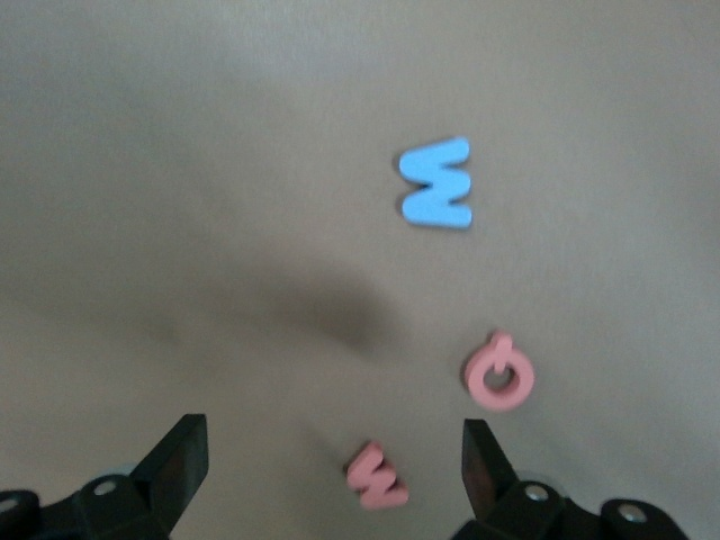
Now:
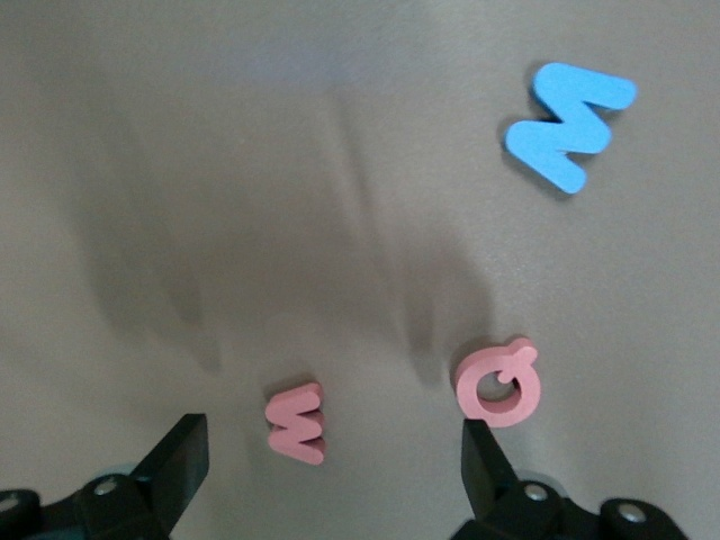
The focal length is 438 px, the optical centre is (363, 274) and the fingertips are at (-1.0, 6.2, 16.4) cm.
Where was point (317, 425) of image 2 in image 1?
[390, 473]
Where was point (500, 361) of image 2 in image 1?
[490, 356]
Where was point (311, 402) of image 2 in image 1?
[376, 458]
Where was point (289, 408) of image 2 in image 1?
[365, 471]
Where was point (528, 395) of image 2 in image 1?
[522, 371]
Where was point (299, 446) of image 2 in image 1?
[385, 496]
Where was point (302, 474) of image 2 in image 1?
[397, 515]
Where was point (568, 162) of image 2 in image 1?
[453, 206]
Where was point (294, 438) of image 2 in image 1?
[378, 492]
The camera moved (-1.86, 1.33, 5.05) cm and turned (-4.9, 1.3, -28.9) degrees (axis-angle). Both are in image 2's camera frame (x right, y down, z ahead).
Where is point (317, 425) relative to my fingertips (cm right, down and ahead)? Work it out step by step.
In image 1: (390, 473)
Lens distortion: small
Corrected for the turn = (390, 473) rotated by (4.9, -1.3, 28.9) degrees = (292, 417)
Shift in x = 292 - 317 = -25 px
Pixels from centre = 292 - 363 = -71 px
Depth = (focal length · move right - pixels from centre · move ahead) / shift = (438 · (-1.86) - (-71) · 5.05) / (-25) = (-814.68 - (-358.55)) / (-25) = -456.13 / (-25) = 18.2 cm
Right of the camera = (x - centre x) · depth / focal length = (317 - 363) · 18.2 / 438 = -1.9 cm
Down from the camera = (y - centre y) · depth / focal length = (425 - 274) · 18.2 / 438 = 6.3 cm
Offset = (right, down, depth) - fingertips = (-1.9, 6.3, 18.2) - (-1.0, 6.2, 16.4) = (-0.9, 0.1, 1.8) cm
Would the fingertips close on that exact spot? no
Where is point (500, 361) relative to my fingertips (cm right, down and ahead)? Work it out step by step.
In image 1: (490, 356)
Lens distortion: small
Corrected for the turn = (490, 356) rotated by (4.9, -1.3, 28.9) degrees = (433, 366)
Shift in x = 433 - 500 = -67 px
Pixels from centre = 433 - 363 = 70 px
Depth = (focal length · move right - pixels from centre · move ahead) / shift = (438 · (-1.86) - 70 · 5.05) / (-67) = (-814.68 - 353.5) / (-67) = -1168.18 / (-67) = 17.4 cm
Right of the camera = (x - centre x) · depth / focal length = (500 - 363) · 17.4 / 438 = 5.4 cm
Down from the camera = (y - centre y) · depth / focal length = (361 - 274) · 17.4 / 438 = 3.5 cm
Offset = (right, down, depth) - fingertips = (5.4, 3.5, 17.4) - (-1.0, 6.2, 16.4) = (6.4, -2.7, 1.0) cm
Would the fingertips close on that exact spot? no
